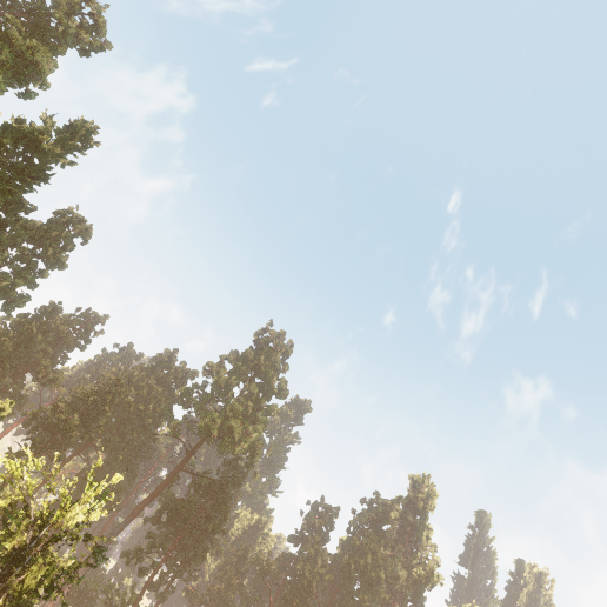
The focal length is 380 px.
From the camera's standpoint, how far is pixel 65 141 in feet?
138

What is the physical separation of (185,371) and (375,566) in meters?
52.7

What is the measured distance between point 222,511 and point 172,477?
9568mm

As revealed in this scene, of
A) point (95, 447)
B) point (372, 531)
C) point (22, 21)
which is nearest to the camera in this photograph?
point (22, 21)

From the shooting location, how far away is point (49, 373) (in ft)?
184

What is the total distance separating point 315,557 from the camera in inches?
2682

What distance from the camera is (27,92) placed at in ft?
123

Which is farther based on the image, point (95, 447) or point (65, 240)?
point (95, 447)

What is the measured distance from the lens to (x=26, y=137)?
3909 centimetres

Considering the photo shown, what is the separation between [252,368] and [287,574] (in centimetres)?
3650

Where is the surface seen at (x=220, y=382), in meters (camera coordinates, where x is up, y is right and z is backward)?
(-13.49, -13.69, -64.23)

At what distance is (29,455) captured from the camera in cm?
2618

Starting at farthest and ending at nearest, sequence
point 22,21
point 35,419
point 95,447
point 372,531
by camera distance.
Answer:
point 372,531
point 95,447
point 35,419
point 22,21

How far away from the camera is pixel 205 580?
77.8 m

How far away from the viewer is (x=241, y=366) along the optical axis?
67889 millimetres

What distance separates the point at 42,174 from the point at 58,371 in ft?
95.8

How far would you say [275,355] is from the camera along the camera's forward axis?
73.0 meters

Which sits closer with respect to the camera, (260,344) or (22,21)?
(22,21)

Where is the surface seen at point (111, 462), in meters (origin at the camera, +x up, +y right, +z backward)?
(-24.74, -29.44, -59.88)

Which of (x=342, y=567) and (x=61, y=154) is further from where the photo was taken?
(x=342, y=567)

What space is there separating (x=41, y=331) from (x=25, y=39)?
116 feet

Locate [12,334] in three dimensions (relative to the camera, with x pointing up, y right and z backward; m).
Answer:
(-4.11, -37.31, -50.76)

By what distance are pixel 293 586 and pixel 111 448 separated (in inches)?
1474
